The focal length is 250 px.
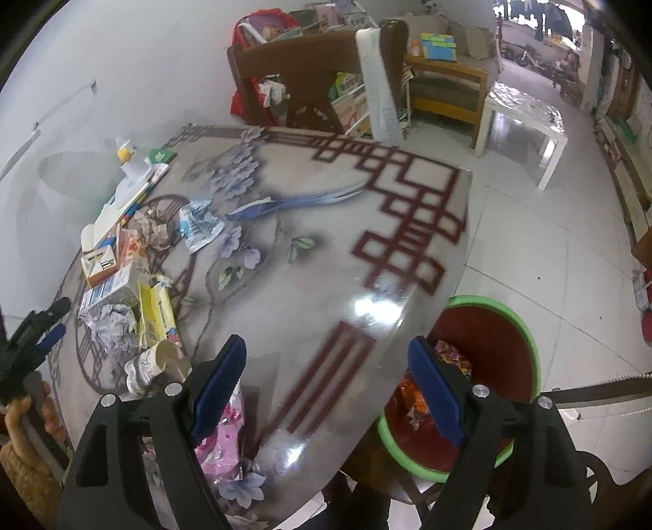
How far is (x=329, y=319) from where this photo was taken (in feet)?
0.830

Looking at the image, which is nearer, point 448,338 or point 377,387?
point 377,387

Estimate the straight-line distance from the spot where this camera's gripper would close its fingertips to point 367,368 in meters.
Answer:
0.113

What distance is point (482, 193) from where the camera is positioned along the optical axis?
3.812ft

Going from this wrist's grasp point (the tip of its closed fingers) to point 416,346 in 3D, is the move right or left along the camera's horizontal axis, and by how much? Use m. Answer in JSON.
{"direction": "right", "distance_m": 0.039}

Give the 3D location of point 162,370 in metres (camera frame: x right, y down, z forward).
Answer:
(-0.160, 0.093, 0.195)

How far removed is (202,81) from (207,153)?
1.593 feet

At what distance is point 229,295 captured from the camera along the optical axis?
29.3 cm

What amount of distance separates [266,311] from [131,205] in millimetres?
486

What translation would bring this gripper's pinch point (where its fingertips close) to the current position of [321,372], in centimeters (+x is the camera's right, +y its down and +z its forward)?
(-0.6, 5.7, 10.0)

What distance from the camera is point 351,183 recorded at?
13.24 inches

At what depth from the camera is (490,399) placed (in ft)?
0.208

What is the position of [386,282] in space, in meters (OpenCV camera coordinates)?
(0.063, 0.007, 0.258)

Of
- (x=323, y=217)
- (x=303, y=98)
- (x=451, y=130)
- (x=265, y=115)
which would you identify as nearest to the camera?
(x=323, y=217)

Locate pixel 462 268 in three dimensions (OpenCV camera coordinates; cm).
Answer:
(16.2, -0.9, 26.9)

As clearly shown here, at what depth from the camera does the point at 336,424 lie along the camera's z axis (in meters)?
0.204

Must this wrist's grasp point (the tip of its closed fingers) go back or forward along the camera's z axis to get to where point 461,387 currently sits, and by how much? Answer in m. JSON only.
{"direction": "back", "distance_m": 0.055}

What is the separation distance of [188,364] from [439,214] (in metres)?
0.354

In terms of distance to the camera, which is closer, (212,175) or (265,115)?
(212,175)

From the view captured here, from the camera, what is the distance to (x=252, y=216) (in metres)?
0.348

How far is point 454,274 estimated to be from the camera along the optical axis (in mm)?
261

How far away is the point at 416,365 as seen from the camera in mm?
102

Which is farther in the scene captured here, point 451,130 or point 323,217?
point 451,130

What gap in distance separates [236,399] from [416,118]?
2071mm

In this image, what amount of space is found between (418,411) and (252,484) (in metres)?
0.344

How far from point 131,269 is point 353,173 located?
34.9cm

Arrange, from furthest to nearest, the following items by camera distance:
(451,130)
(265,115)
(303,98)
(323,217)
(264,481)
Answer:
(451,130) > (265,115) > (303,98) > (323,217) > (264,481)
